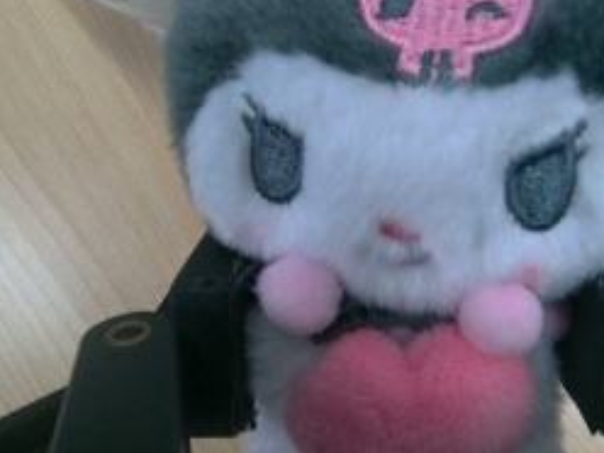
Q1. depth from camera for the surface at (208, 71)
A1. approx. 6.9 centimeters

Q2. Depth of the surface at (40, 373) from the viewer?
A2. approx. 27.6 centimeters

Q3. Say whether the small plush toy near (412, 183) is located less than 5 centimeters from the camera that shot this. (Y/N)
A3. N

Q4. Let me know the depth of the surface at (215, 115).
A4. approx. 7.1 centimeters

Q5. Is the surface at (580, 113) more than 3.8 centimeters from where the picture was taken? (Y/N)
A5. Y

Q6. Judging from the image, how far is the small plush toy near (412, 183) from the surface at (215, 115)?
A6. approx. 2.7 centimeters

